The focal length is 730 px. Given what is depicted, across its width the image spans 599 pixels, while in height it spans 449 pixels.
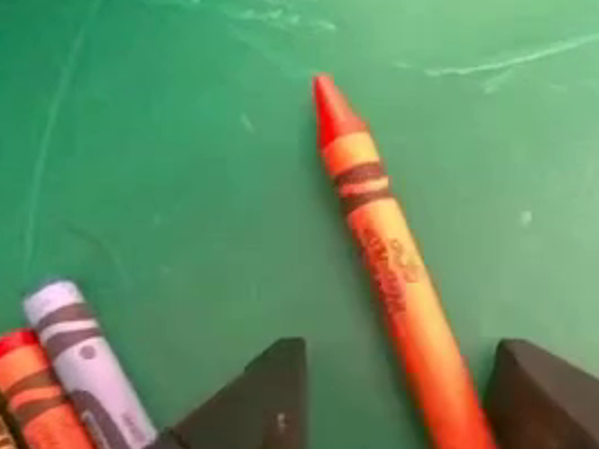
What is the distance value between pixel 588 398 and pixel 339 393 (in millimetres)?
39

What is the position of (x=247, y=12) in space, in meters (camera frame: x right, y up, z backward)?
(-0.009, 0.037, -0.128)

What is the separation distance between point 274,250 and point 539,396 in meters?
0.05

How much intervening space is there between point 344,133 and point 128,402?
52mm

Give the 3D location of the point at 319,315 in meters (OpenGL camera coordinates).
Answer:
(0.003, -0.014, -0.113)

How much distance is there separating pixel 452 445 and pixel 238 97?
6.6 centimetres

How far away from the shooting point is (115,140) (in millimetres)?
126

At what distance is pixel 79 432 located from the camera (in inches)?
4.24

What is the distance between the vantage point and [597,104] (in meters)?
0.12

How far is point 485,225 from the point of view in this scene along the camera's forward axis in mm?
113

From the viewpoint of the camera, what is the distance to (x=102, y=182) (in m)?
0.12

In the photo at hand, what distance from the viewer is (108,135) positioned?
126mm

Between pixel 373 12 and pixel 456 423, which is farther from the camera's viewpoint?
pixel 373 12

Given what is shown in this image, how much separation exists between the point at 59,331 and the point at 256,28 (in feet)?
0.20

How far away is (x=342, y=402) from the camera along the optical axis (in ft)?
0.36

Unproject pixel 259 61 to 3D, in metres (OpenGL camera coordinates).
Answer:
(-0.007, 0.028, -0.126)

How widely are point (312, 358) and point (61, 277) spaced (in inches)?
1.70

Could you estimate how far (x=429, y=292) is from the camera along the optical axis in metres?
0.11

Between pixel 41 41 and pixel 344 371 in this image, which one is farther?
pixel 41 41

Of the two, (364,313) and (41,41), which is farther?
(41,41)

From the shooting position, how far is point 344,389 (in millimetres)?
109
